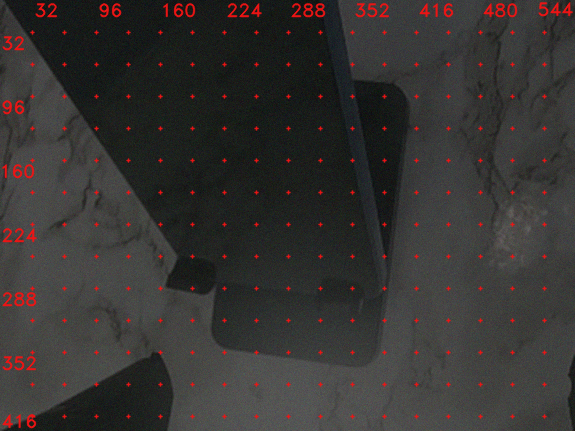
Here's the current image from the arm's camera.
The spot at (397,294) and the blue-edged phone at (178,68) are 15.1 cm apart.
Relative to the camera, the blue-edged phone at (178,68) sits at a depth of 16.2 cm.
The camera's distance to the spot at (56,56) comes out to 17.1 cm.
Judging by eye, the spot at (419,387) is 27.4 cm from the camera.
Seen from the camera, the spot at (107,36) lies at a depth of 16.0 cm.
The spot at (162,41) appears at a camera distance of 15.6 cm.
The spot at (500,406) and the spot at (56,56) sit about 19.8 cm from each other.
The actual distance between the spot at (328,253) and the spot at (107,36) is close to 9.0 cm.
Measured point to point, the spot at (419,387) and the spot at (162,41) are 17.6 cm apart.
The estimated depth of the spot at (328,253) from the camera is 21.5 cm.
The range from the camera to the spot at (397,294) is 28.1 cm.
